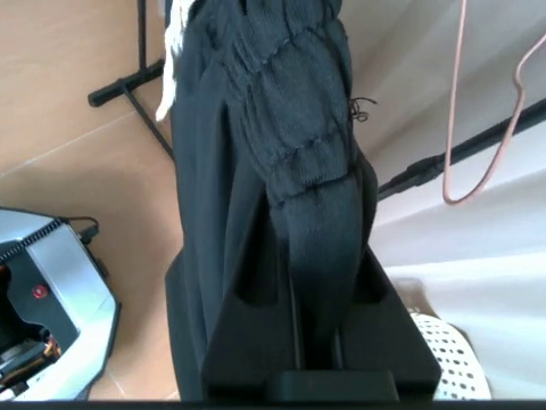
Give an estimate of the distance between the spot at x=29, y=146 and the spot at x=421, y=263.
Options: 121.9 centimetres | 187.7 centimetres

121.9 centimetres

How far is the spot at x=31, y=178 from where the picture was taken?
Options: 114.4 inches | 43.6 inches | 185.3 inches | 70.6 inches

43.6 inches

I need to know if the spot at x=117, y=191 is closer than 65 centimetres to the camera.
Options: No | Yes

No

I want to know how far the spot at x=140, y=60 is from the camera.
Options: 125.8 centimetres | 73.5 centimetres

125.8 centimetres

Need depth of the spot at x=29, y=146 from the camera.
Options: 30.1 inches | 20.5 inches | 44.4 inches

44.4 inches

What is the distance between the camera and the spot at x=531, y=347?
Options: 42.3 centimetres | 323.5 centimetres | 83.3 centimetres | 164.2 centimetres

83.3 centimetres

